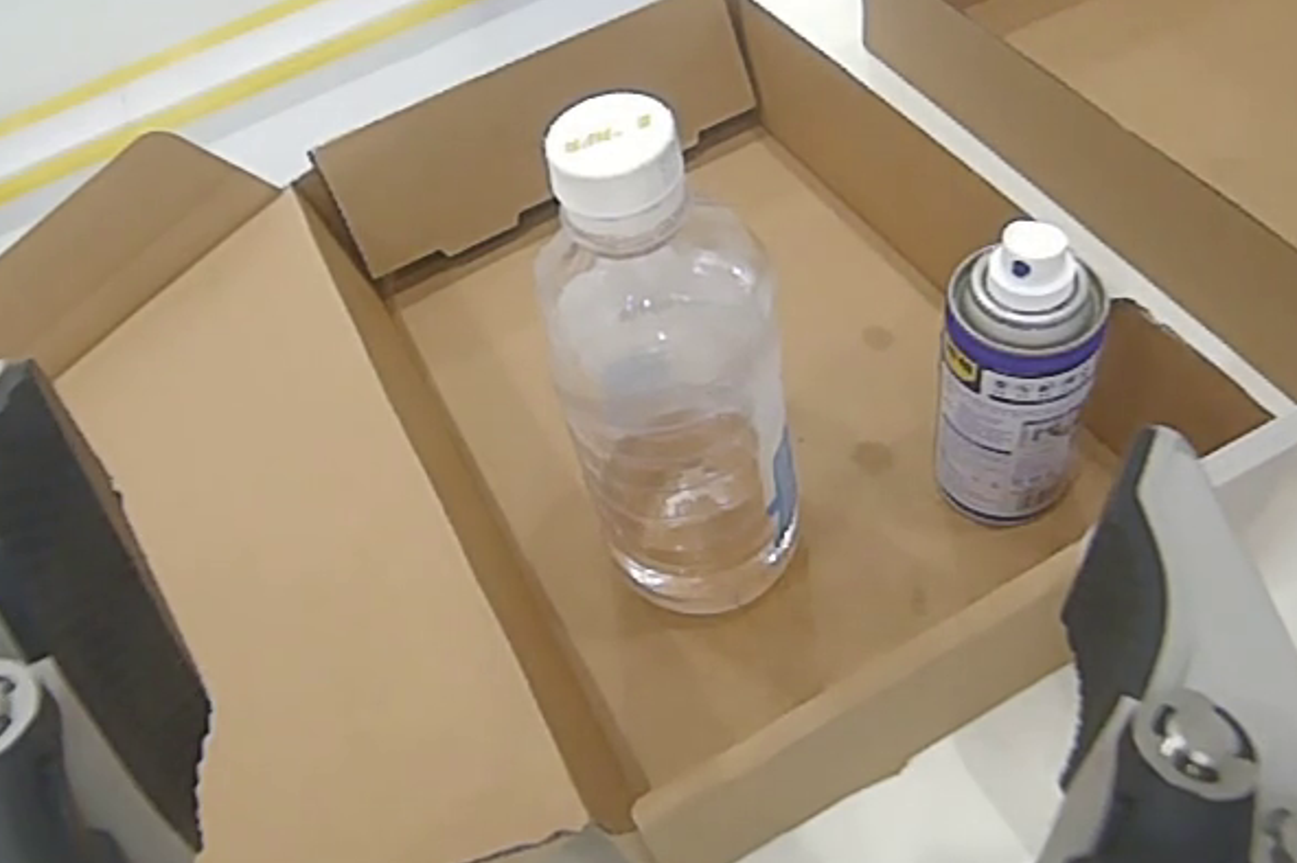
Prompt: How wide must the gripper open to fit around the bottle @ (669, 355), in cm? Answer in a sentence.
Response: The bottle @ (669, 355) is approximately 5.8cm in width.

